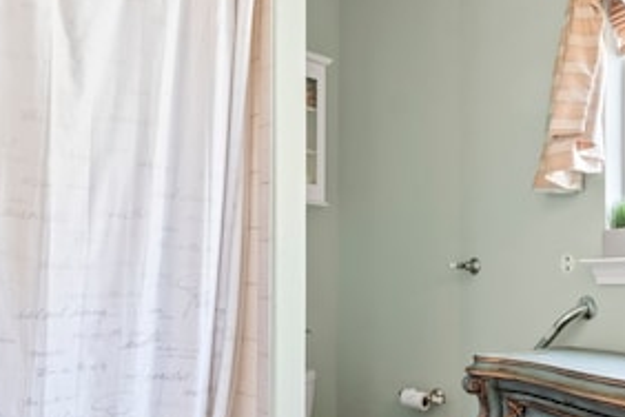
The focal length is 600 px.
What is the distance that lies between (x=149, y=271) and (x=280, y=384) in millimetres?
441

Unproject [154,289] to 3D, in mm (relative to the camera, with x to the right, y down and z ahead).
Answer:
(-394, 209, 1478)

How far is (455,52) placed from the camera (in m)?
2.43

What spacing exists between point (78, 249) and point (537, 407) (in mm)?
1115

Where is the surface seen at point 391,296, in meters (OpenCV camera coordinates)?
(0.34, 0.39, 2.55)

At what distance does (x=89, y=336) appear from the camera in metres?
1.37

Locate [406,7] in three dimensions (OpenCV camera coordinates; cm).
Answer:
(40, -82, 264)

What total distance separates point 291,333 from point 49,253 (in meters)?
0.62

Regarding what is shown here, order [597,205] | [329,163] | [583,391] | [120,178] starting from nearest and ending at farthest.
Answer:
[583,391], [120,178], [597,205], [329,163]

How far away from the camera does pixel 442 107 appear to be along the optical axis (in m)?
2.45

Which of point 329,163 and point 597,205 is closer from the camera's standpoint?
point 597,205

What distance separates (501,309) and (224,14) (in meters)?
1.33

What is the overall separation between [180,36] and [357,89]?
1352 mm

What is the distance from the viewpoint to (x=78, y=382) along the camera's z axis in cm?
134

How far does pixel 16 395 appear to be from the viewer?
1.26 meters

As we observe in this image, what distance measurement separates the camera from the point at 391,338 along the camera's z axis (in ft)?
8.27

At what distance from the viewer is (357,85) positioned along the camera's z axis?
111 inches

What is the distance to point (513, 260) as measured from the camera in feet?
6.86

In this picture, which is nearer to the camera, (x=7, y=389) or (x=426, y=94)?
(x=7, y=389)

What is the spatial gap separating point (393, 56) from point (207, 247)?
1492 millimetres

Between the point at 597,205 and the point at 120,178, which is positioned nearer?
the point at 120,178

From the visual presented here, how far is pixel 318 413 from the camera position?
8.67 feet

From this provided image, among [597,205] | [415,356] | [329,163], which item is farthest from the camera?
[329,163]
